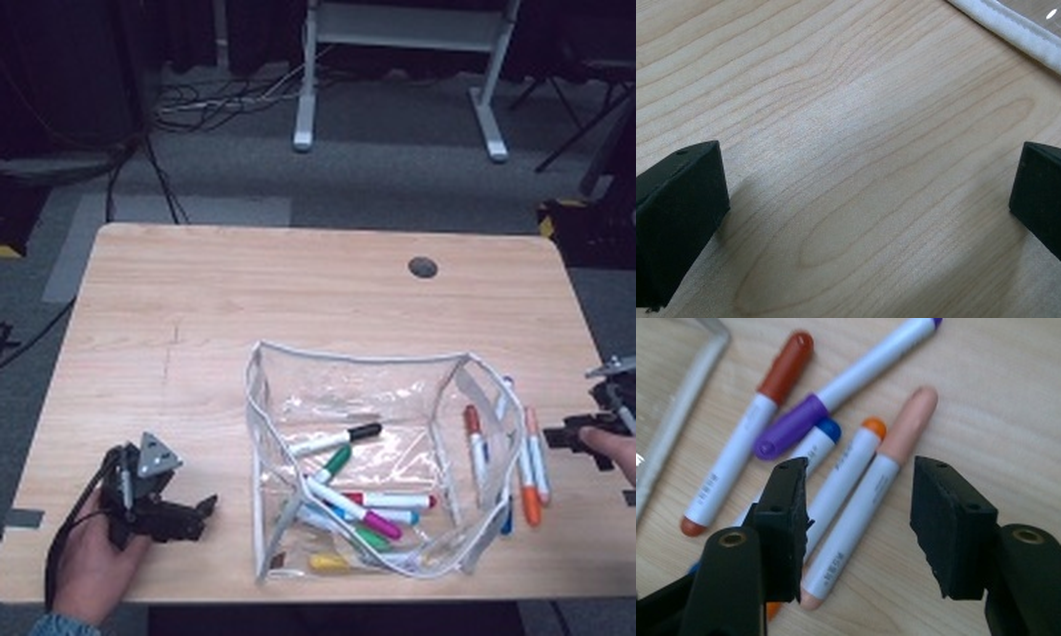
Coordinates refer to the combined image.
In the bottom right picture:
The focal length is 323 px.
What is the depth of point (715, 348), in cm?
20.6
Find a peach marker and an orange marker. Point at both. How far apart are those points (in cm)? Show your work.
Peach marker: at (873, 486), depth ≈ 17.1 cm
Orange marker: at (845, 477), depth ≈ 17.2 cm
Difference across the image ≈ 1.6 cm
Depth difference = 17.2 − 17.1 = 0.1 cm
Straight-line distance = √(difference across the image² + depth difference²) = √(1.6² + 0.1²) = 1.6 cm
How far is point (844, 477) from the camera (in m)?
0.17
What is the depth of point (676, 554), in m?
0.19
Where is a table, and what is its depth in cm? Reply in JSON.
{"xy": [1037, 378], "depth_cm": 18.6}
